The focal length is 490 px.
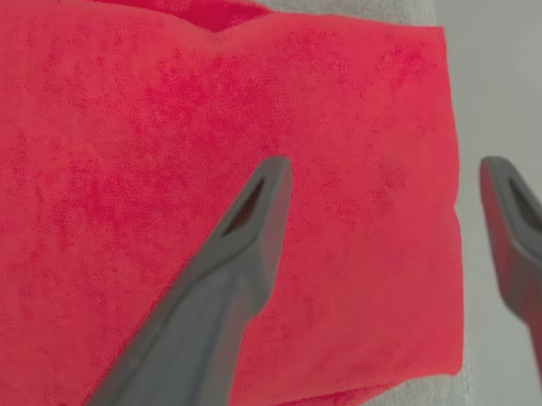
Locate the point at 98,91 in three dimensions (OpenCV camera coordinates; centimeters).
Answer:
(-5.2, -3.5, 16.1)

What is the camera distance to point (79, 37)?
157 millimetres

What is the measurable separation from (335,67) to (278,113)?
0.028 m

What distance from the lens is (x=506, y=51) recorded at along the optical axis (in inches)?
27.68

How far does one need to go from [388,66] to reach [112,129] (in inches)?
3.90

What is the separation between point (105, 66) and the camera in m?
0.160

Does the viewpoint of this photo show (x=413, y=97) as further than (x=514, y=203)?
Yes

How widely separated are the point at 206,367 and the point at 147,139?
4.33 inches

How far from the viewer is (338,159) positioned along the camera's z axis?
17.9 centimetres

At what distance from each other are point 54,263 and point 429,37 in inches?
6.00

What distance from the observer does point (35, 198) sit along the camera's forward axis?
159 millimetres

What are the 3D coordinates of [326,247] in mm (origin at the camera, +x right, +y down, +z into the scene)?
(20, 16, 177)

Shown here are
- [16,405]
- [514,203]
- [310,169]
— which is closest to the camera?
[514,203]

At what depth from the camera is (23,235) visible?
0.158 meters

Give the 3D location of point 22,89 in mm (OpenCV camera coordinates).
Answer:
(-71, -33, 154)

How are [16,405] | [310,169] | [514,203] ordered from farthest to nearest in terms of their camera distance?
1. [310,169]
2. [16,405]
3. [514,203]

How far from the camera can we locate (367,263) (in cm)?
17.9

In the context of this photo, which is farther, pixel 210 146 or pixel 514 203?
pixel 210 146

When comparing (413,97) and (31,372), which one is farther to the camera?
(413,97)

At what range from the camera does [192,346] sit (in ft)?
0.234

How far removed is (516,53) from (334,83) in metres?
0.679

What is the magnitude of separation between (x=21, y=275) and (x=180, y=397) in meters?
0.109

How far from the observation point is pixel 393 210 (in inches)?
7.11
